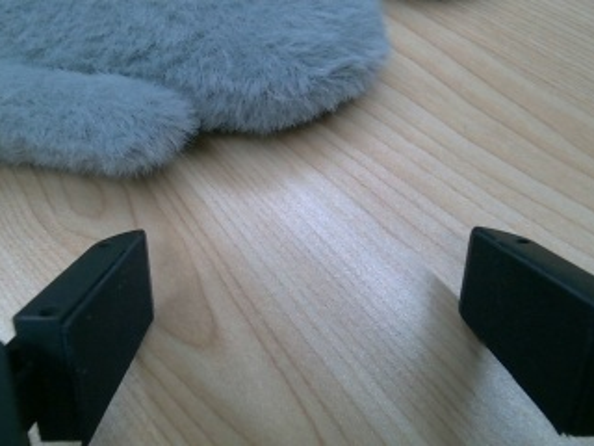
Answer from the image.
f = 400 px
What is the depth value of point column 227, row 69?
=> 112 millimeters
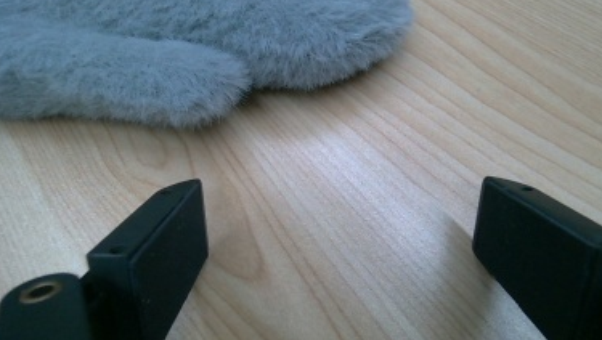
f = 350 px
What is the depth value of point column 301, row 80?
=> 121 millimeters
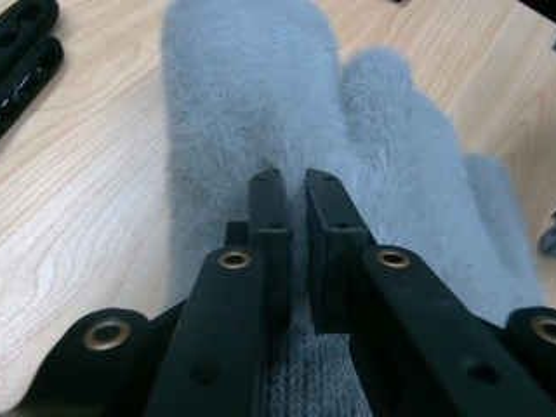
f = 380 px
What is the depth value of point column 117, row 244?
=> 183 millimeters
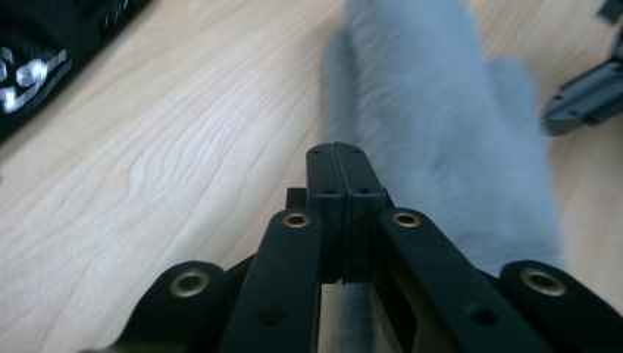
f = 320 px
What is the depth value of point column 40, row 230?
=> 142 millimeters
